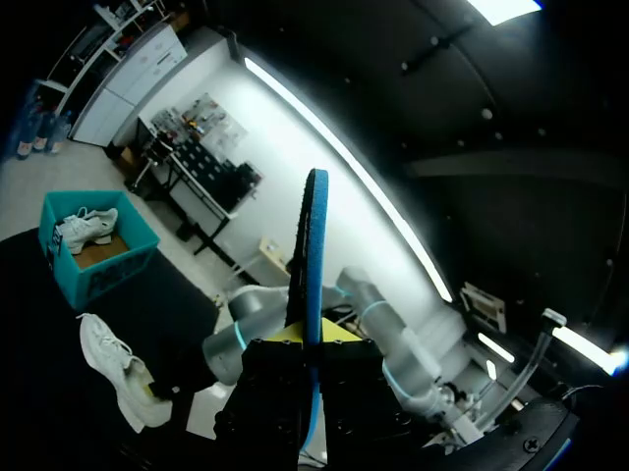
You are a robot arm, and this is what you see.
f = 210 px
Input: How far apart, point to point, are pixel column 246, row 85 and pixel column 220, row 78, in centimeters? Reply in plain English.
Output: The segment joining pixel column 246, row 85 and pixel column 220, row 78 has a length of 52.1 cm.
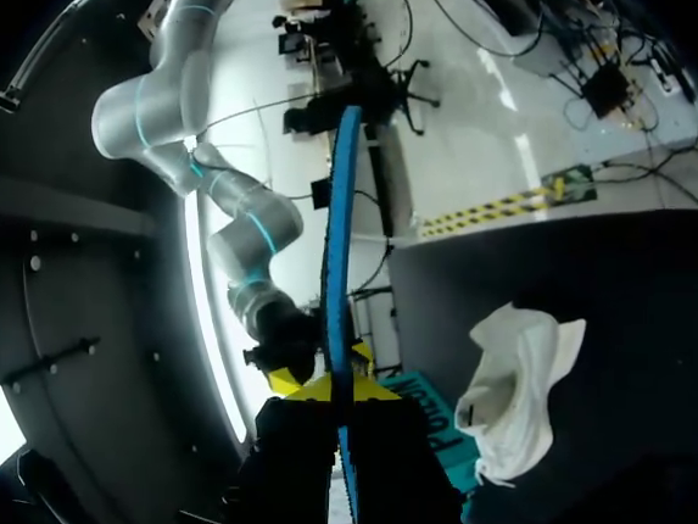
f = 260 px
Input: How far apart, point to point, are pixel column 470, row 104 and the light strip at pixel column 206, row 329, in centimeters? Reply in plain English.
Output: The segment joining pixel column 470, row 104 and the light strip at pixel column 206, row 329 has a length of 328.6 cm.
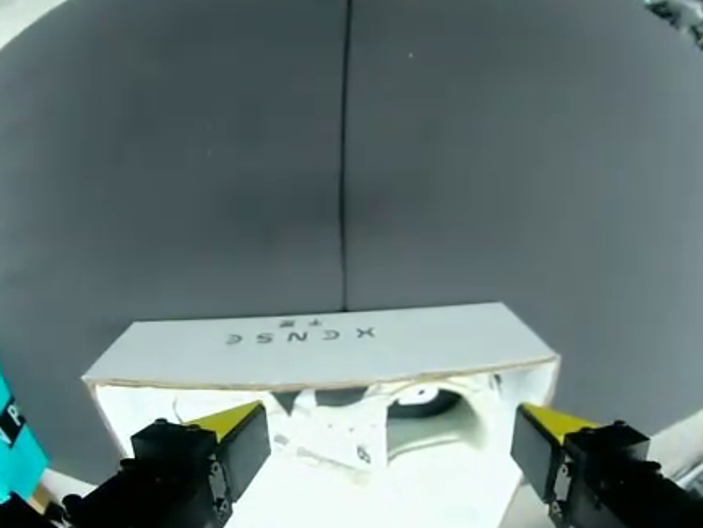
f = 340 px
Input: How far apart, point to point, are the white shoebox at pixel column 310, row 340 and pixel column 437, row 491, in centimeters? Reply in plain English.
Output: The segment joining the white shoebox at pixel column 310, row 340 and pixel column 437, row 491 has a length of 17.6 cm.
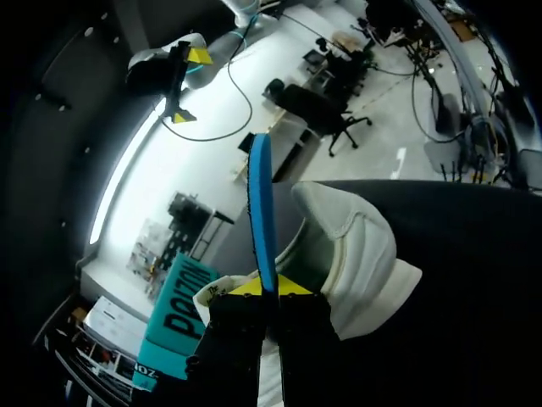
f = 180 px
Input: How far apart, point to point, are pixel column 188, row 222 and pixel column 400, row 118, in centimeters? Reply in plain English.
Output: The segment joining pixel column 188, row 222 and pixel column 400, row 118 has a length of 298.2 cm.
